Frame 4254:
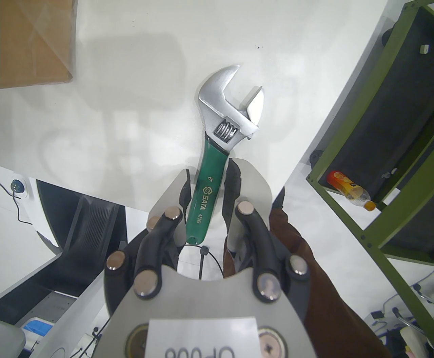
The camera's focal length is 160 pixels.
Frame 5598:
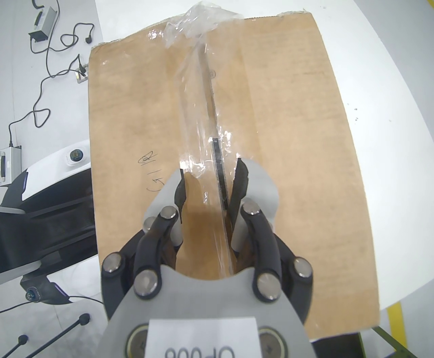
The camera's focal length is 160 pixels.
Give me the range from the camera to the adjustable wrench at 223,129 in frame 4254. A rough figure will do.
That's 0.11 m.
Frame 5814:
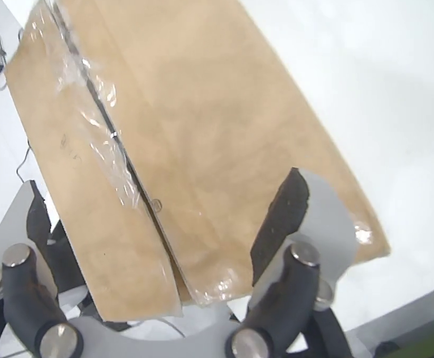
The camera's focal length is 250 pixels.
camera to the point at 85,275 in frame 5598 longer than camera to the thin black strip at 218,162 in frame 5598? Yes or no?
Yes
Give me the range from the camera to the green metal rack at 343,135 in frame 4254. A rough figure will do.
It's about 0.56 m away.
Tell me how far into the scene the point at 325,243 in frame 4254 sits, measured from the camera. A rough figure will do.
That's 1.04 m.
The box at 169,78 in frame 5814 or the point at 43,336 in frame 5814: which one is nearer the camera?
Should be the point at 43,336 in frame 5814.
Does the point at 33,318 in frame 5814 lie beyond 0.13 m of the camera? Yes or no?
No
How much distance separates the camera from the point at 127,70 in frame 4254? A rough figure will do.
I'd say 0.10 m.
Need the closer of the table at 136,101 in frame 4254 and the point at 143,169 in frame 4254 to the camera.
The table at 136,101 in frame 4254 is closer.
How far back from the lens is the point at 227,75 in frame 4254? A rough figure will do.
I'd say 0.09 m.
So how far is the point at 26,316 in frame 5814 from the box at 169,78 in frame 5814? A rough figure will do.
Roughly 0.16 m.
